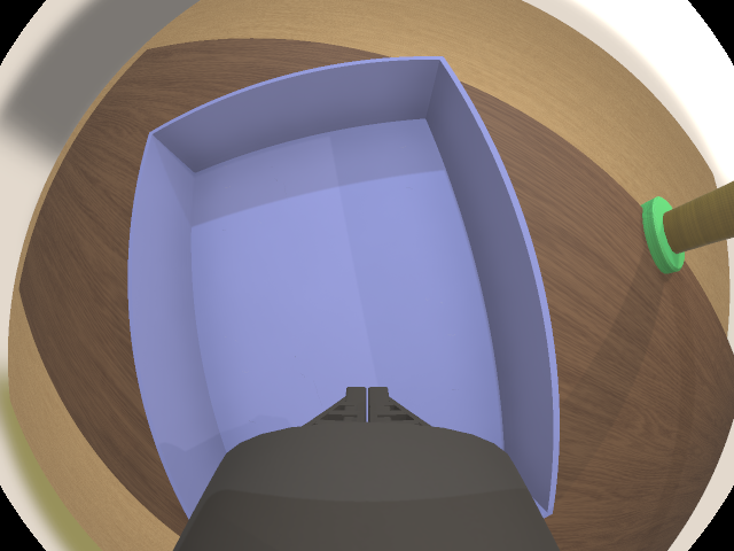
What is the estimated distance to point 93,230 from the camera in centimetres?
18.2

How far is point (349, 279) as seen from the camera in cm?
16.5

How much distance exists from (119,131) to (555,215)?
1.697 ft

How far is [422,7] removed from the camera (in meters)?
1.502

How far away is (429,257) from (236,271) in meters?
0.131

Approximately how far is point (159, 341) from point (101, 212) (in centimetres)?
22.4

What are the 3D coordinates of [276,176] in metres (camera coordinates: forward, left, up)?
(0.178, 0.067, 0.074)

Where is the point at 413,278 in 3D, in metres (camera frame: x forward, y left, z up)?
(0.164, -0.029, -0.002)

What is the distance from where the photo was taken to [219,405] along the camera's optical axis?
15.1 cm

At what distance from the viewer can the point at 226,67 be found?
0.212 metres

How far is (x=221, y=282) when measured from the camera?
0.544 feet

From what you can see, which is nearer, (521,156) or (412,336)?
(412,336)

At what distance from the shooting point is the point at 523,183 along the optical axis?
0.583 ft

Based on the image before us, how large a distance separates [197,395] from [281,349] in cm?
7.1

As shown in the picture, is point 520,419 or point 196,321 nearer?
point 520,419

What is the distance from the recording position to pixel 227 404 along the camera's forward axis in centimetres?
15.2
